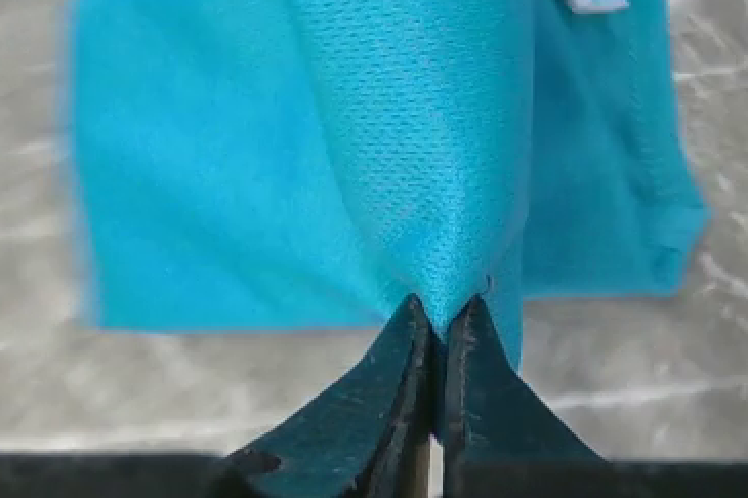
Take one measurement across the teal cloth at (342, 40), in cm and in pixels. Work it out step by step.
Physical size ≈ 18.8 cm
Edge pixels: (72, 40), (667, 40)
Apparent size = 667 − 72 = 595 px
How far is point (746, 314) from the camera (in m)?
0.25
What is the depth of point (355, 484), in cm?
6.7
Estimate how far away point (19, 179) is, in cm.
28.2
